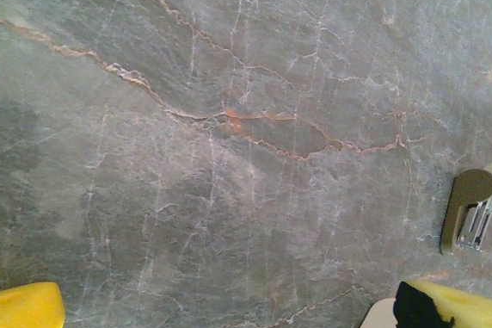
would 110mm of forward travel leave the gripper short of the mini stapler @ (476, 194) yep
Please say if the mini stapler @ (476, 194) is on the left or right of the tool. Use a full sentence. From the hand's current position, the mini stapler @ (476, 194) is to the right.
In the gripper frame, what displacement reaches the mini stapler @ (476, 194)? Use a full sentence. Using the gripper's own axes, the move from the fingertips to the mini stapler @ (476, 194) is 177mm right, 45mm down and 142mm forward.
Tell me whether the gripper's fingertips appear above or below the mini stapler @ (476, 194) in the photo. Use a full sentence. In the photo, the gripper's fingertips are below the mini stapler @ (476, 194).
